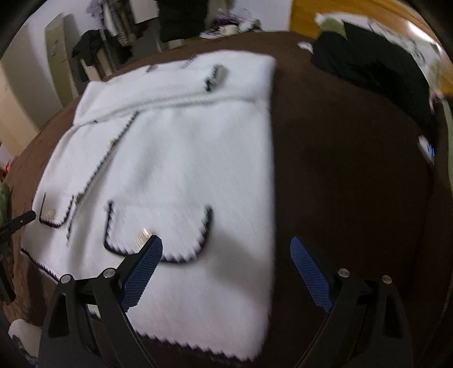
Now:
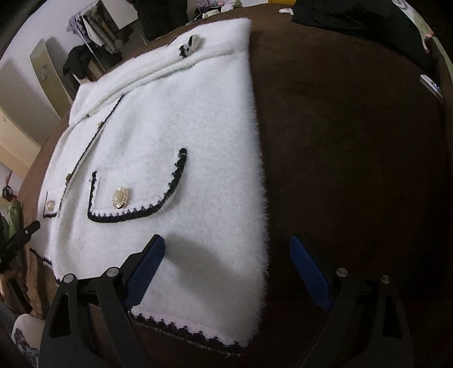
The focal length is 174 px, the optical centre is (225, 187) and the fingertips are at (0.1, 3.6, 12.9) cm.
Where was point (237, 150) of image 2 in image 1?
[259, 224]
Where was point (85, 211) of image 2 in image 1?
[101, 240]
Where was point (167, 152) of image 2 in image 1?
[193, 207]
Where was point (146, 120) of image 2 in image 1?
[166, 160]
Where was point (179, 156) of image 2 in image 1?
[204, 215]
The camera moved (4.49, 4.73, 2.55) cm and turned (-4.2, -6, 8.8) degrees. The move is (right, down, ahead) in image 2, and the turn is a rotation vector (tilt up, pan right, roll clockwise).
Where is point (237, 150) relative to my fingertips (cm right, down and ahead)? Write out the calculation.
Match in image 1: (259, 224)
Lens distortion: small
Without the rotation = (259, 224) rotated by (4.2, 6, -8.8) degrees = (282, 205)
Disparity in y = 205 - 150 = 55 px
Pixels from centre = 205 - 187 = 18 px
Depth = (focal length * move down - pixels from centre * move ahead) / disparity = (174 * 4.73 - 18 * 2.55) / 55 = (823.02 - 45.9) / 55 = 777.12 / 55 = 14.1 cm
Right of the camera = (x - centre x) * depth / focal length = (237 - 225) * 14.1 / 174 = 1.0 cm
Down from the camera = (y - centre y) * depth / focal length = (150 - 187) * 14.1 / 174 = -3.0 cm
Offset = (right, down, depth) - fingertips = (1.0, -3.0, 14.1) - (0.1, 3.6, 12.9) = (0.9, -6.6, 1.2) cm
Would the fingertips close on that exact spot? no
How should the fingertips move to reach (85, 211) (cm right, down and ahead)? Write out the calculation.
Match in image 1: (101, 240)
Lens distortion: too large to triangulate
Depth by eye: about 16.4 cm
Right of the camera: about -17.5 cm
Down from the camera: about 3.1 cm
Offset = (right, down, depth) - fingertips = (-17.5, 3.1, 16.4) - (0.1, 3.6, 12.9) = (-17.6, -0.5, 3.5) cm
Would the fingertips close on that exact spot? no
